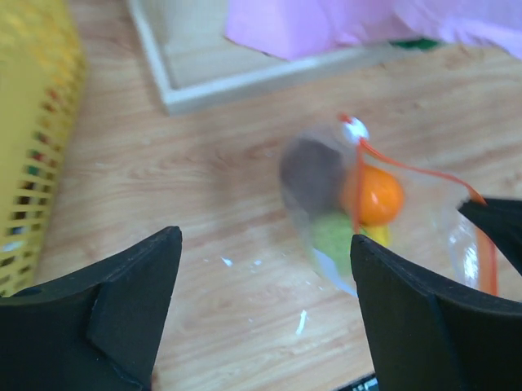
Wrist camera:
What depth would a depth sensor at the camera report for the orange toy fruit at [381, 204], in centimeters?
34.6 cm
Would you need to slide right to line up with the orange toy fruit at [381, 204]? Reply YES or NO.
YES
